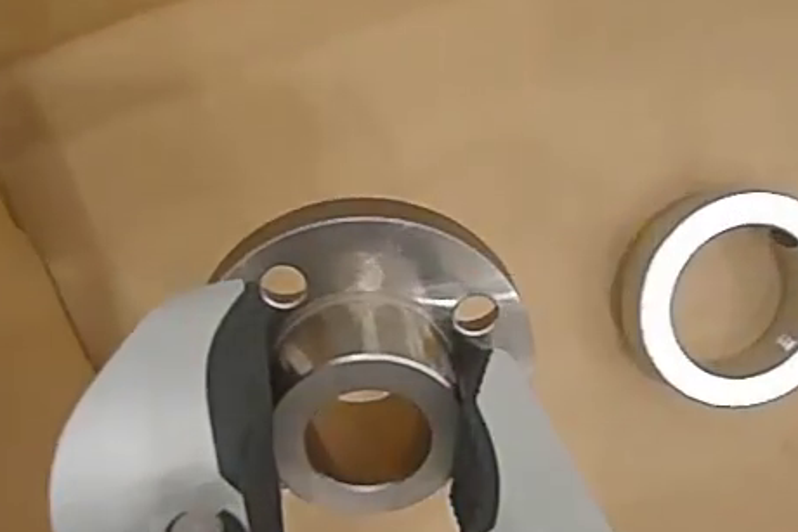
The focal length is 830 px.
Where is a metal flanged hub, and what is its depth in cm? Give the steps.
Location: (379, 293)
Edges: (340, 200), (434, 490)
Size in pixels = sqrt((434 - 340)^2 + (490 - 200)^2) = 305 px
Actual size: about 4.7 cm
Distance = focal length * actual size / size in pixels = 830 * 4.7 / 305 = 12.8 cm
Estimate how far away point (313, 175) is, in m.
0.189
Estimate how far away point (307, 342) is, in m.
0.121
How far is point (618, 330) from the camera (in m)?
0.201
